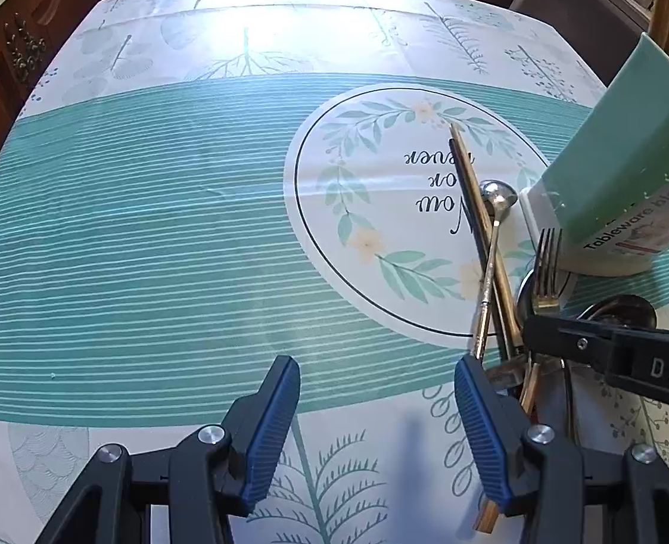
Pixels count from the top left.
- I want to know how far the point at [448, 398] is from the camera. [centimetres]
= 16.1
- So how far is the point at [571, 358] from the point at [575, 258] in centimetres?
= 9.3
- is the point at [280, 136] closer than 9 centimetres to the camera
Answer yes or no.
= No
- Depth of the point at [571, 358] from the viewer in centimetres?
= 12.4
